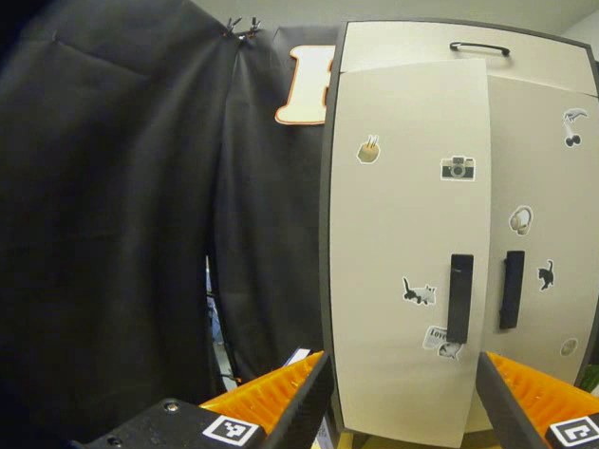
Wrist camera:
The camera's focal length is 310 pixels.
Question: ok so pixel [156, 277] and pixel [303, 57], which one is further away from the camera in this shot
Answer: pixel [303, 57]

Question: How far is pixel [198, 83] from me, looking through this camera (cm)? Number only.
Answer: 74.3

Question: Guess how far pixel [289, 242] is from the lens. Answer in cm. Number only.
Answer: 88.3

Question: Please estimate how far pixel [290, 242] lies from pixel [226, 194]. Answer in cm. Number only.
Answer: 24.7

Question: I need to know: is pixel [226, 194] nearer the camera than pixel [488, 32] is? Answer yes or no.
Answer: no

Question: please estimate depth for pixel [290, 242]
Answer in cm. Number only.
Answer: 88.2

